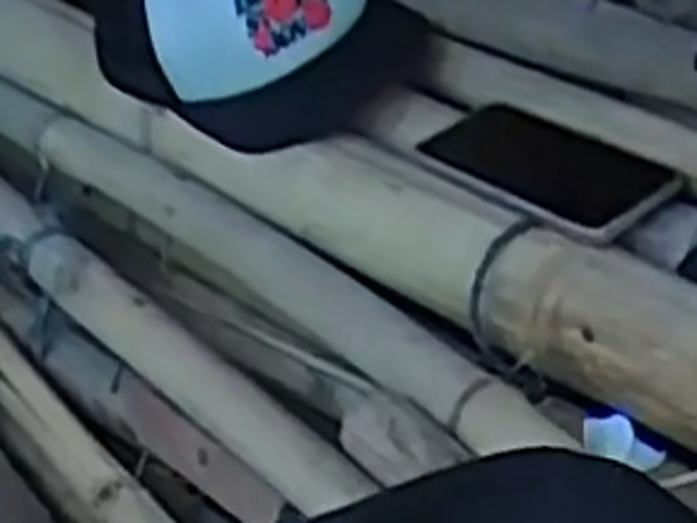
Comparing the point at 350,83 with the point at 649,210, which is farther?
the point at 350,83

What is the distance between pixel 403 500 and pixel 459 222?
16.33 inches

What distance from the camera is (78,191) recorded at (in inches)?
44.74

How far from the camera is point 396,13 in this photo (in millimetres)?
1046

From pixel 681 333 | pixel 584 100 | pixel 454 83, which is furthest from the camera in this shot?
pixel 454 83

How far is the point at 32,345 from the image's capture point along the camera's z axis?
3.368 feet

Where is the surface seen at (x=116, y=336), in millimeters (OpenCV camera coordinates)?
(-150, 48, 935)

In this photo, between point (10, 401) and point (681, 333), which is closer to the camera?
point (681, 333)

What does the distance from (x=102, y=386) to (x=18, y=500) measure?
0.442ft

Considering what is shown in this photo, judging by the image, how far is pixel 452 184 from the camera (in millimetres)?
858

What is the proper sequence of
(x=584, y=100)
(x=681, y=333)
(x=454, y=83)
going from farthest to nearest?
(x=454, y=83) → (x=584, y=100) → (x=681, y=333)

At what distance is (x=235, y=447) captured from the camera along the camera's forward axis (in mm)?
855

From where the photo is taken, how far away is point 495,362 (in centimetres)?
82.3

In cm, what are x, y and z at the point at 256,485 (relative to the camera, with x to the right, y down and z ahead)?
(-5.4, 13.2, 84.6)

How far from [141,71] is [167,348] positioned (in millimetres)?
229

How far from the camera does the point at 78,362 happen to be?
99.8 centimetres

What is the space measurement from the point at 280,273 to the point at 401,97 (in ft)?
0.579

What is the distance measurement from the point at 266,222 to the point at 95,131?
228 mm

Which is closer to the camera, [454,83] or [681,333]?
[681,333]

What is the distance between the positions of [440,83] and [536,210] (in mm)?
198

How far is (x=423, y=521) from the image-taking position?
45.3 cm

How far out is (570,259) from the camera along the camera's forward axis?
77.2 centimetres

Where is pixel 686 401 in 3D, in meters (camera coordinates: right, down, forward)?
(0.173, 0.072, 0.720)
